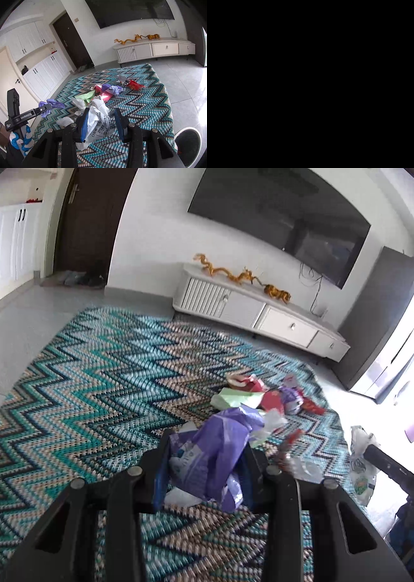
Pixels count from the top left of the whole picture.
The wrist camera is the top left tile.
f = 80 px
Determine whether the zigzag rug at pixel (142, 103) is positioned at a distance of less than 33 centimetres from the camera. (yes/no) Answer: yes
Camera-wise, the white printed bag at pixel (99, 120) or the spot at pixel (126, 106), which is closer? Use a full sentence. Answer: Looking at the white printed bag at pixel (99, 120) and the spot at pixel (126, 106), what sits nearer the lens is the white printed bag at pixel (99, 120).
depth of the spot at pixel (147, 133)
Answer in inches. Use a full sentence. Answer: The spot at pixel (147, 133) is at a depth of 2.5 inches.
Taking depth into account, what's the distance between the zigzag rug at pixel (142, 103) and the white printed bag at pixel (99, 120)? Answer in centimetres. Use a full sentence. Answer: As the crow flies, the zigzag rug at pixel (142, 103) to the white printed bag at pixel (99, 120) is 14.9 centimetres.
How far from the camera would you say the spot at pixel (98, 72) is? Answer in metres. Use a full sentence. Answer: The estimated depth of the spot at pixel (98, 72) from the camera is 0.463 metres.
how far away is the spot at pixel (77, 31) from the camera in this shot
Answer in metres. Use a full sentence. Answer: The spot at pixel (77, 31) is at a depth of 1.293 metres.
